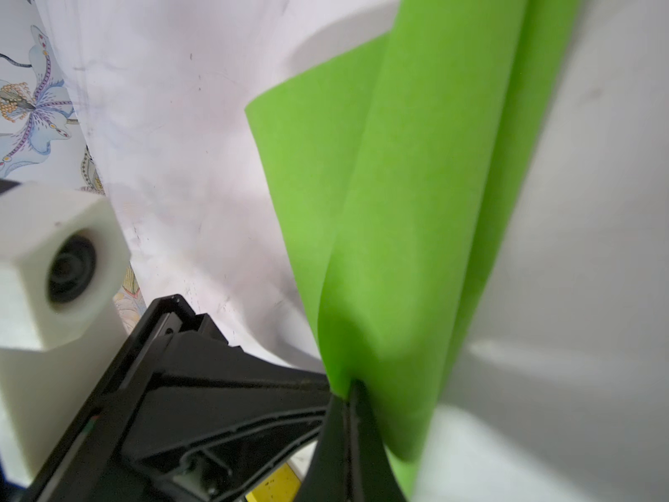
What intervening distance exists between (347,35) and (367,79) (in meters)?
0.014

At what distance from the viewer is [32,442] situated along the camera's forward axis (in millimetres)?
93

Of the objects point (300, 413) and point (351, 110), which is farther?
point (300, 413)

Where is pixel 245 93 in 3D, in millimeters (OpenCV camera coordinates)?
(-35, -59, 111)

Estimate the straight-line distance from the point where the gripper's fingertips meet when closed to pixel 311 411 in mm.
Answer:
24

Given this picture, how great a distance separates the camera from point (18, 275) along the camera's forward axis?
0.064m

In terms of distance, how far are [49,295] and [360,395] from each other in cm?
8.6

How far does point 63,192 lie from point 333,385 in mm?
94

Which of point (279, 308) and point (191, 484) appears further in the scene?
point (279, 308)

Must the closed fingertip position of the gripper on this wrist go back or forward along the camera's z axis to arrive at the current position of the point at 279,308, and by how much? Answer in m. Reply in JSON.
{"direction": "forward", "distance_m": 0.058}

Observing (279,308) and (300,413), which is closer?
(300,413)

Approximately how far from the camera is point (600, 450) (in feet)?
0.203

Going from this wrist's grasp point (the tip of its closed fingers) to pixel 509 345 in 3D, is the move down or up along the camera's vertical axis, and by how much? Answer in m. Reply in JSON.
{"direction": "up", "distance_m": 0.024}

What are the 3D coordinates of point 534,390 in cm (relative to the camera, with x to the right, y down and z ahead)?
(5.0, 3.2, 6.8)

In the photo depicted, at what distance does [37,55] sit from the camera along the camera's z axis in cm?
49.0

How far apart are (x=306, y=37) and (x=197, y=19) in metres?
0.074

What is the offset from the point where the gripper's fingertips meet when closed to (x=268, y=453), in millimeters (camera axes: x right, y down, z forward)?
(-32, 36, 31)

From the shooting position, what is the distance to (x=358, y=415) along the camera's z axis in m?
0.077

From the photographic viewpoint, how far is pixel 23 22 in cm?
47.4

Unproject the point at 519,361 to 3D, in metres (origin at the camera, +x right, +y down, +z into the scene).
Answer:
(0.046, 0.026, 0.069)

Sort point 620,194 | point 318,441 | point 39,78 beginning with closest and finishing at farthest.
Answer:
point 620,194
point 318,441
point 39,78

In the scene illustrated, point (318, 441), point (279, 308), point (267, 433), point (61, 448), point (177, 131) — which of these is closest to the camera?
point (318, 441)

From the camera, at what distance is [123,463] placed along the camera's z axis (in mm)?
98

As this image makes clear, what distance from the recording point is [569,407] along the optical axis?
6.3cm

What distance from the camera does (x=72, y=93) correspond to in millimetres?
444

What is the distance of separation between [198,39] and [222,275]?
0.433 ft

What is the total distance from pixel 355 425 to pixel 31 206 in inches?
3.76
